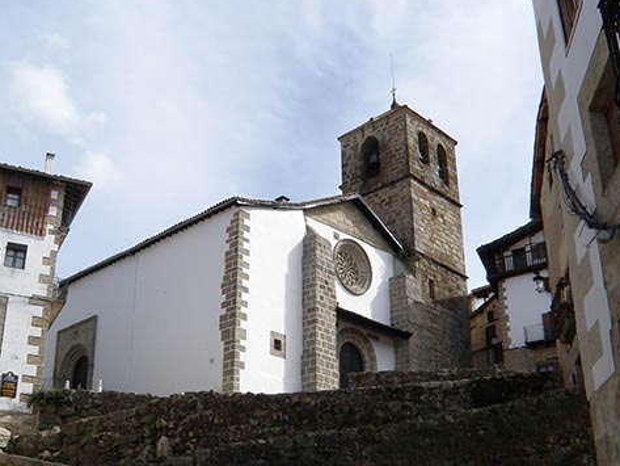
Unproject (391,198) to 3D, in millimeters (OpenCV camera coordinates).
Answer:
(3229, -1332, 31861)

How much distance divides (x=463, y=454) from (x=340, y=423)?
3.85 meters

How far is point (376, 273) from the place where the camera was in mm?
26640

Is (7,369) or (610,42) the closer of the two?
(610,42)

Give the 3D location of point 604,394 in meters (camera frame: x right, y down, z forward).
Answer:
(2.47, 1.36, 6.66)

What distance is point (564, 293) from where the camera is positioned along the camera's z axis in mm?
13495

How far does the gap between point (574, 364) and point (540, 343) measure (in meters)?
16.8

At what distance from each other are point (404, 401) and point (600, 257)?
936 centimetres

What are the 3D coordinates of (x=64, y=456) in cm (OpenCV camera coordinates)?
(-516, 469, 1610)

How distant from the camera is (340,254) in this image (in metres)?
25.5

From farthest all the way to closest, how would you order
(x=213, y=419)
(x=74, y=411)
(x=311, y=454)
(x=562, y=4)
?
(x=74, y=411)
(x=213, y=419)
(x=311, y=454)
(x=562, y=4)

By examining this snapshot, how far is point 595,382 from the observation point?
6946mm

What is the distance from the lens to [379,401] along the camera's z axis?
51.2ft

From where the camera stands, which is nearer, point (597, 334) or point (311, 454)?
point (597, 334)

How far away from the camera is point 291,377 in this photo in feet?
71.5

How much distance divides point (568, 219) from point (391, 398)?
27.8ft

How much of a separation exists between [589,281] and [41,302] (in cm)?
1826

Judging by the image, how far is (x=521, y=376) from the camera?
16362mm

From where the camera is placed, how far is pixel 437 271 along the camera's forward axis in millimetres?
29738

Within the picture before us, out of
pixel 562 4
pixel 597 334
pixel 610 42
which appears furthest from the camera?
pixel 562 4

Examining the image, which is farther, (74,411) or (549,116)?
(74,411)

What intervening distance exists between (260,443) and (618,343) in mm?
6642

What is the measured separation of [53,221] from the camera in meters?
23.4
